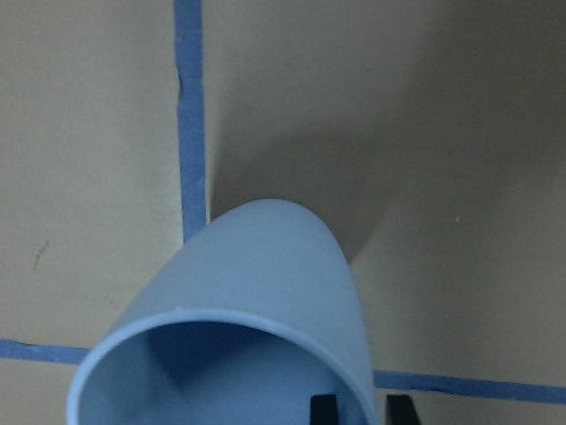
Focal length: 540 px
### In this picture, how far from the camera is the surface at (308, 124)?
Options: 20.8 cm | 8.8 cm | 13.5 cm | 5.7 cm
20.8 cm

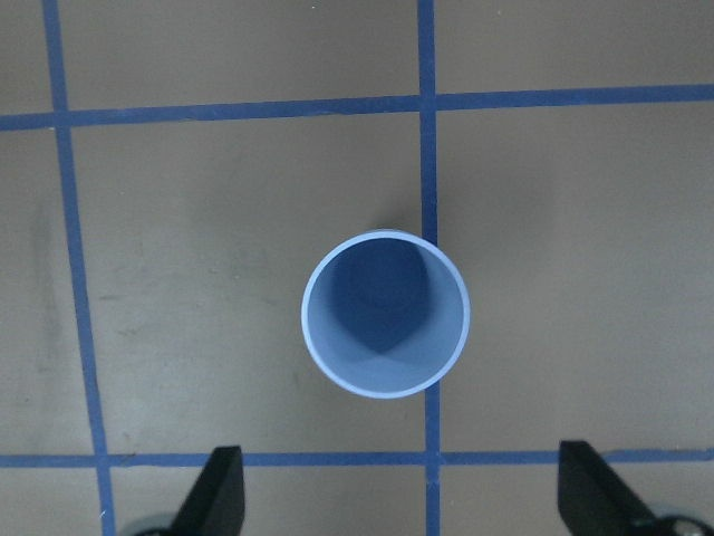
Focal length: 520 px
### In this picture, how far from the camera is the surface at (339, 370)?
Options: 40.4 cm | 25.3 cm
25.3 cm

